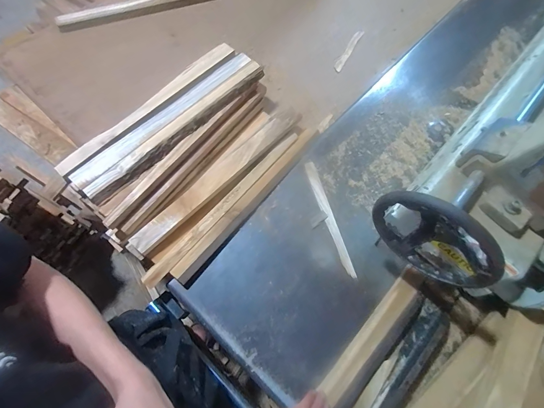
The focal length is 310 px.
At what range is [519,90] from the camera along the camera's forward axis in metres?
0.645

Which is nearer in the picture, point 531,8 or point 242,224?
point 242,224

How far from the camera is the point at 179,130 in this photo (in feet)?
2.159

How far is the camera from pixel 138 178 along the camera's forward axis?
0.627 m

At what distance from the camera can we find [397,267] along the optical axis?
65.1 cm

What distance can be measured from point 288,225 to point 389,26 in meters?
0.766

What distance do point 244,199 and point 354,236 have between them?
265 mm

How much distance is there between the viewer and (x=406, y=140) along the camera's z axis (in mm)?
784

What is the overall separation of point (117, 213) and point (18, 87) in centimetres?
53.3

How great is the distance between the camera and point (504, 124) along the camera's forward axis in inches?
20.72

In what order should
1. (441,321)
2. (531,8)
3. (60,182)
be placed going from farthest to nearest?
1. (60,182)
2. (531,8)
3. (441,321)

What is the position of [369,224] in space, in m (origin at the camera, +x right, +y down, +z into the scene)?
(0.222, 0.047, 0.700)

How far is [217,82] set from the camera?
28.14 inches

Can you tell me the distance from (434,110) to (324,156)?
1.125 ft

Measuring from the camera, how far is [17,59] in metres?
0.838

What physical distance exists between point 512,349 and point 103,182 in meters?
0.818

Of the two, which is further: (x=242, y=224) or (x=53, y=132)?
(x=53, y=132)

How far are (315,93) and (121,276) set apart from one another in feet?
3.873

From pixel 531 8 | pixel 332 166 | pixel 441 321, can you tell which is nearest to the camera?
pixel 441 321

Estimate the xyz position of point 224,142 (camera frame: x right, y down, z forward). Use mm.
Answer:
(-112, -146, 736)

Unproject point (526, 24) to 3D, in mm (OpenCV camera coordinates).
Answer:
(801, -564, 973)

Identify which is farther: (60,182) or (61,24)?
(60,182)

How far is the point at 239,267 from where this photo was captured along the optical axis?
2.150 feet
